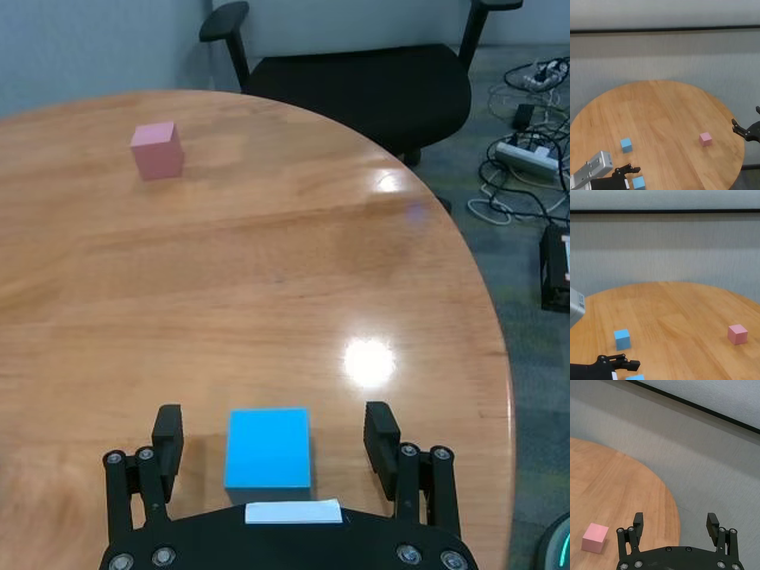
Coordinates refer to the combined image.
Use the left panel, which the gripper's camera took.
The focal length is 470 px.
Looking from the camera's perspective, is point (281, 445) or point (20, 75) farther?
point (20, 75)

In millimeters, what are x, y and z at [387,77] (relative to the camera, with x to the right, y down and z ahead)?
(246, -499, 1148)

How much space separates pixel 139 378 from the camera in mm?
227

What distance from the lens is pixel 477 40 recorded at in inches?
44.54

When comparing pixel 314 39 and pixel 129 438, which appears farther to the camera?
pixel 314 39

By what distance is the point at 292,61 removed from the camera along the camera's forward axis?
1283mm

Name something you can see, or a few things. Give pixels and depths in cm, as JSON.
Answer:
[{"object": "black chair", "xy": [367, 76], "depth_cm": 116.6}]

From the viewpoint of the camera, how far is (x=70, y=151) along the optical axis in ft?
1.307

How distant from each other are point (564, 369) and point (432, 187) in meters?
0.713

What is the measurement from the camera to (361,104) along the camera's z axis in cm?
107.0

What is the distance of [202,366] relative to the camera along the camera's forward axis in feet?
0.749

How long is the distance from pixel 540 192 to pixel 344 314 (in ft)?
4.832

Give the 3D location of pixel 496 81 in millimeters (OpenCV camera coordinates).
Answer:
(876, -845, 2012)

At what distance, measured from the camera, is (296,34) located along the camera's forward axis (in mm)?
1244

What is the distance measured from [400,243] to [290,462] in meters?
0.156

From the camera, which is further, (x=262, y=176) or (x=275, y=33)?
(x=275, y=33)

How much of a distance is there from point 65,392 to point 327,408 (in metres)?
0.130

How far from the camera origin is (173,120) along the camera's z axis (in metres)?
0.415
